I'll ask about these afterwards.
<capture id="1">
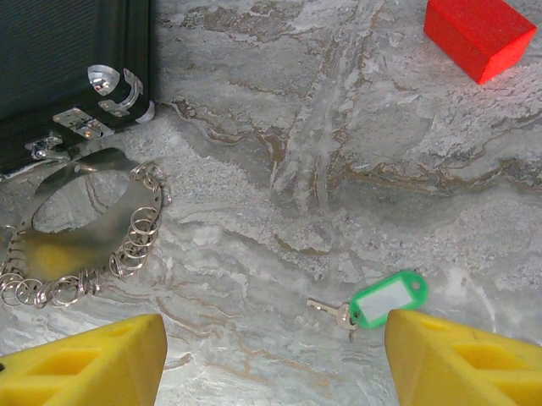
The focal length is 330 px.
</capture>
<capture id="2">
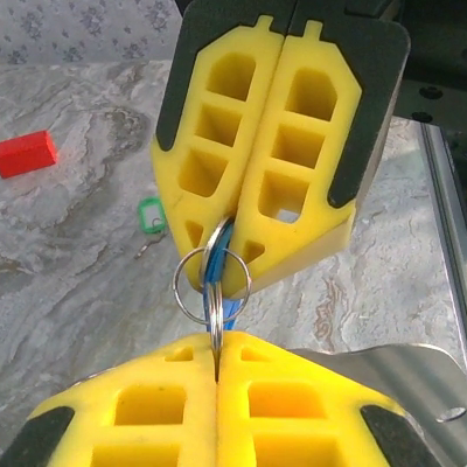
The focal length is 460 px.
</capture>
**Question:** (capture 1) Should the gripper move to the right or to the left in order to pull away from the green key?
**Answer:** Left.

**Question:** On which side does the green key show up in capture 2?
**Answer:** Left.

